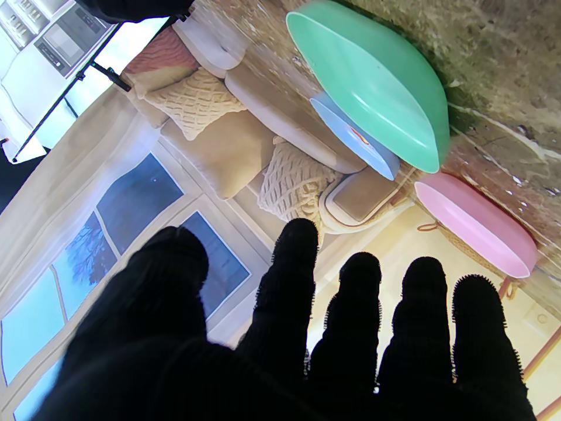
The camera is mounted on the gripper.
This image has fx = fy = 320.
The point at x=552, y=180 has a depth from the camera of 0.153 m.
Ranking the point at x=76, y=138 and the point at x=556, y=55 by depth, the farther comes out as the point at x=76, y=138.
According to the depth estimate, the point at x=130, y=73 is 0.969 m from the camera.
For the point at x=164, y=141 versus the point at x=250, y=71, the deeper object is the point at x=164, y=141.
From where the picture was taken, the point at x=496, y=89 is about 0.135 m away.
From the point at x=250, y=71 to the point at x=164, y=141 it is 0.308 m.
